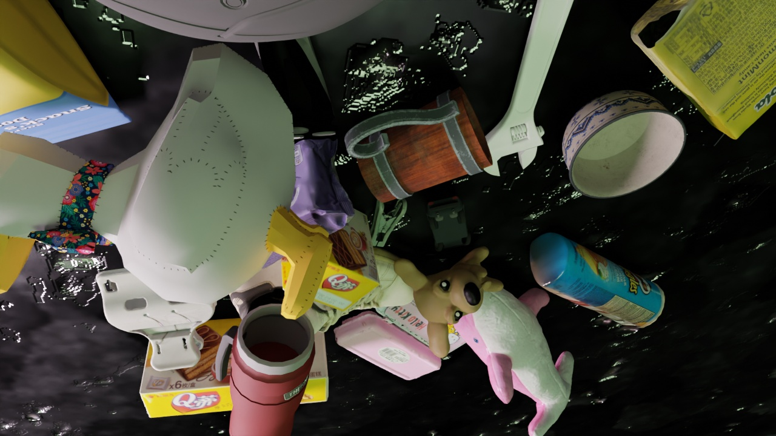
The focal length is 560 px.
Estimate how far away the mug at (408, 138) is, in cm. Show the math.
Edges: (359, 168), (480, 126)
Real size across the line of sight ≈ 12.0 cm
Apparent size = √((480 − 359)² + (168 − 126)²) = 128 px
Distance from the camera = focal length × real size / apparent size = 560 × 12.0 / 128 = 52.5 cm
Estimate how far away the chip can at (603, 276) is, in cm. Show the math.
Edges: (529, 246), (661, 313)
Real size across the line of sight ≈ 20.2 cm
Apparent size = √((661 − 529)² + (313 − 246)²) = 148 px
Distance from the camera = focal length × real size / apparent size = 560 × 20.2 / 148 = 76.4 cm
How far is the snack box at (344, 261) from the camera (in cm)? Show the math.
Edges: (282, 286), (369, 230)
Real size across the line of sight ≈ 11.2 cm
Apparent size = √((369 − 282)² + (286 − 230)²) = 103 px
Distance from the camera = focal length × real size / apparent size = 560 × 11.2 / 103 = 60.9 cm
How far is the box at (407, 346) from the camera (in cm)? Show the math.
Edges: (347, 319), (438, 369)
Real size across the line of sight ≈ 15.6 cm
Apparent size = √((438 − 347)² + (369 − 319)²) = 104 px
Distance from the camera = focal length × real size / apparent size = 560 × 15.6 / 104 = 84.0 cm
